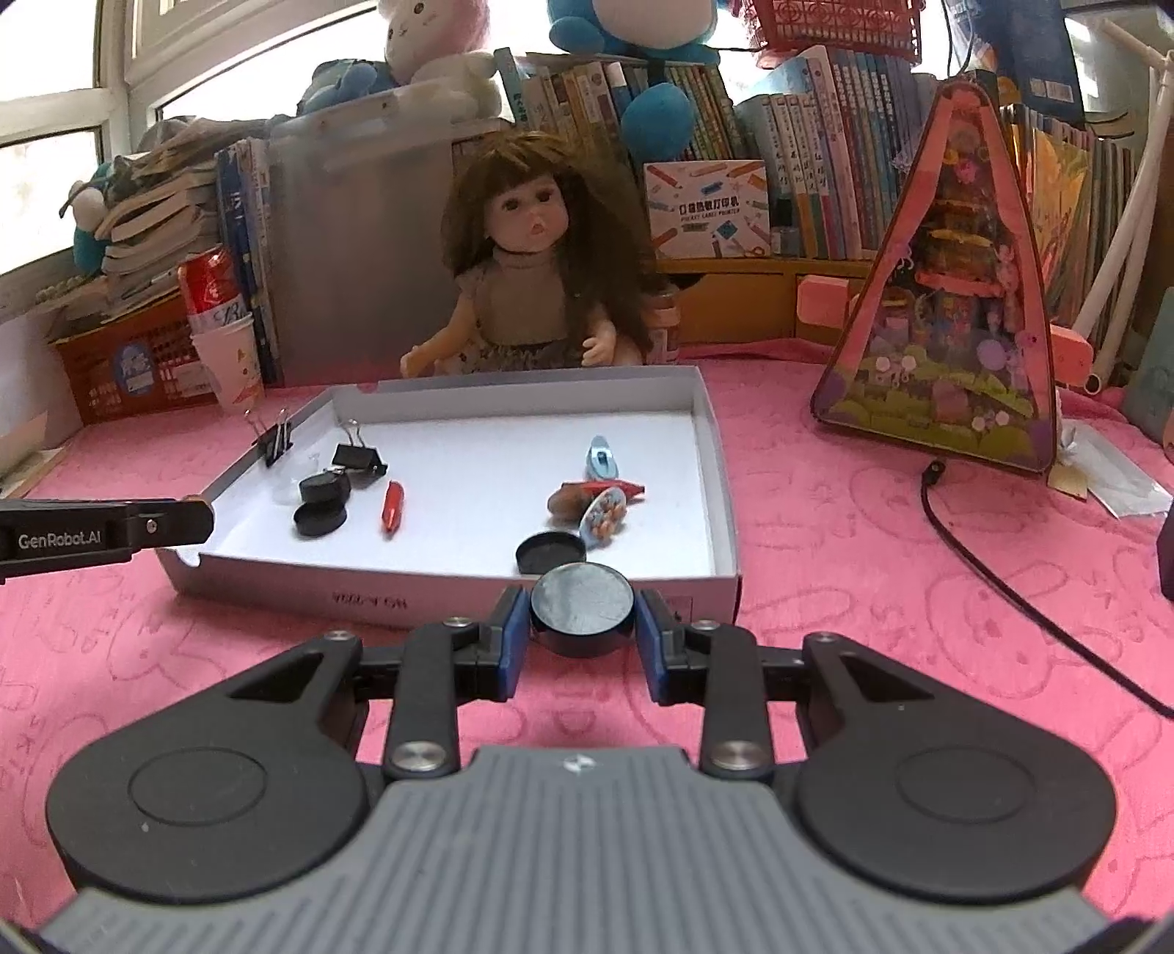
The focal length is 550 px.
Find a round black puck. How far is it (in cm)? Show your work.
Location: (556, 548)
Edges: (517, 562), (582, 539)
Size in the image = √((582 - 517)² + (562 - 539)²) = 69 px
Actual size ≈ 3.3 cm
Depth = focal length × actual size / size in the image = 550 × 3.3 / 69 = 26.3 cm
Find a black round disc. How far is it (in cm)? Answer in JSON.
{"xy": [312, 518], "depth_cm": 29.9}
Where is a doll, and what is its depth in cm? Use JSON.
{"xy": [548, 246], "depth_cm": 41.9}
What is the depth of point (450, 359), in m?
0.466
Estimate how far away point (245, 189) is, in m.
0.470
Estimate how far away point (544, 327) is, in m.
0.448
